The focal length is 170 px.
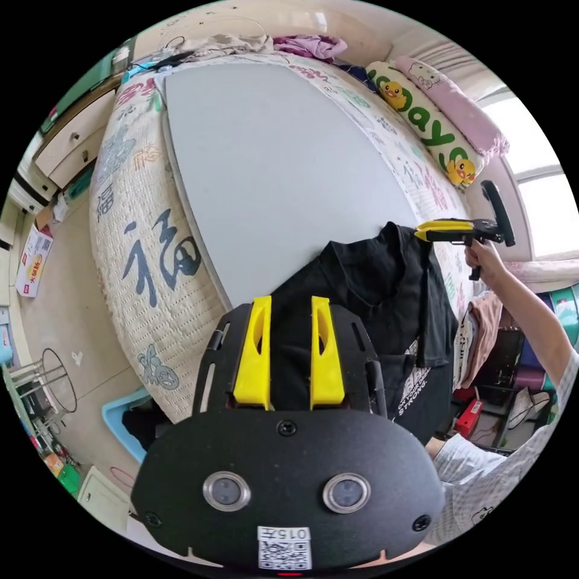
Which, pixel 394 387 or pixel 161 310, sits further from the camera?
pixel 394 387

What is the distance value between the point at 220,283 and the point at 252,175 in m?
0.20

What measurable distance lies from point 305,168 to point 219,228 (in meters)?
0.22

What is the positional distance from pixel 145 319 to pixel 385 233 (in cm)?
50.4

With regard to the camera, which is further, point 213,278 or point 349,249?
point 349,249

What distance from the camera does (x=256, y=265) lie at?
0.25m

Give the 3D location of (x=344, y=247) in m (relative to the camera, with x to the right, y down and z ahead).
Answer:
(0.099, -0.089, 0.298)

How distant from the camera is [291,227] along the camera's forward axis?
27.4 centimetres

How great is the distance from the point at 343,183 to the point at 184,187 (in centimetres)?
32.2

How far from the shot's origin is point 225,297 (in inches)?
9.37

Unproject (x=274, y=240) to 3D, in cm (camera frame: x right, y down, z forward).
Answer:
(-2.7, -8.9, 26.3)

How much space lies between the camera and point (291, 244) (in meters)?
0.27

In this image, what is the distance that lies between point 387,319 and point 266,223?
1.018 feet

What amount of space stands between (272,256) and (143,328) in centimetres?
25.5

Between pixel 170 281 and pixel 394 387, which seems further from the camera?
pixel 394 387

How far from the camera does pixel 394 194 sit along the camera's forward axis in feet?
1.29

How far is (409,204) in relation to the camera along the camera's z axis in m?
0.42

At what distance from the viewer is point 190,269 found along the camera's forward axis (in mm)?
241

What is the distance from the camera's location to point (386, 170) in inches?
15.62

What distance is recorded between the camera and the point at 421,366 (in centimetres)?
35.3

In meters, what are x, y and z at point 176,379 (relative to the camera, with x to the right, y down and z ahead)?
(-0.198, 0.145, 0.230)
